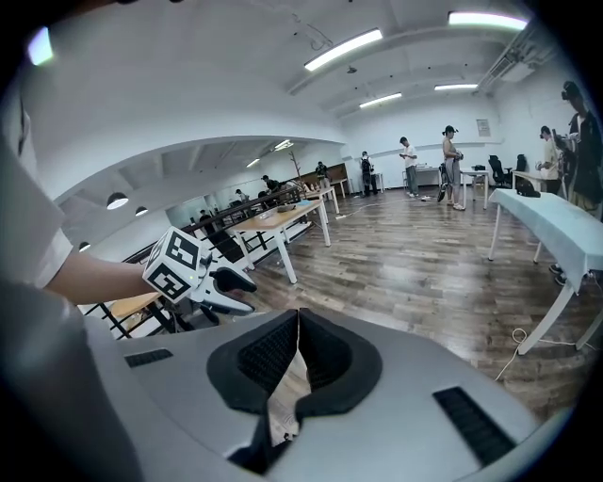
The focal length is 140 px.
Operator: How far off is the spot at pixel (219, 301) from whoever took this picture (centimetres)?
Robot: About 21.1 centimetres.
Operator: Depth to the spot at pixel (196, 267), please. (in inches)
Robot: About 7.3 inches.
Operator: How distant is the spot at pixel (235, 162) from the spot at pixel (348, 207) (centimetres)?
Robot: About 480.9 centimetres.
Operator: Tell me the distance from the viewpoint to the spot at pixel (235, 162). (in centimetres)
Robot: About 520.0 centimetres.
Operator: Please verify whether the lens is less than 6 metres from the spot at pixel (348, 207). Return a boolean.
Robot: True
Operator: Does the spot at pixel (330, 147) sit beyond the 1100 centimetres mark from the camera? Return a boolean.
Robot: False
